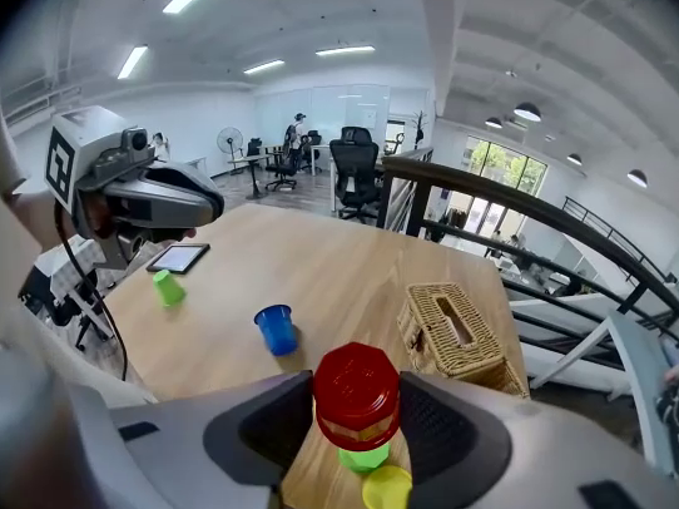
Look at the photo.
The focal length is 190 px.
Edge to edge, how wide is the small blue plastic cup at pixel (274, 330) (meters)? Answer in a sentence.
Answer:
The small blue plastic cup at pixel (274, 330) measures 0.059 meters across.
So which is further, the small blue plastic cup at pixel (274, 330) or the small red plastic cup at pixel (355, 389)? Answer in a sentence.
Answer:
Of the small blue plastic cup at pixel (274, 330) and the small red plastic cup at pixel (355, 389), the one sitting further away is the small blue plastic cup.
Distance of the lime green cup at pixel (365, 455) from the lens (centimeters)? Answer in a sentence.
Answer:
The depth of the lime green cup at pixel (365, 455) is 17.2 centimeters.
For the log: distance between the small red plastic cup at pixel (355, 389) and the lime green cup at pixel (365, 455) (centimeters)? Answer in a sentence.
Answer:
The lime green cup at pixel (365, 455) lies at a distance from the small red plastic cup at pixel (355, 389) of about 16.0 centimeters.
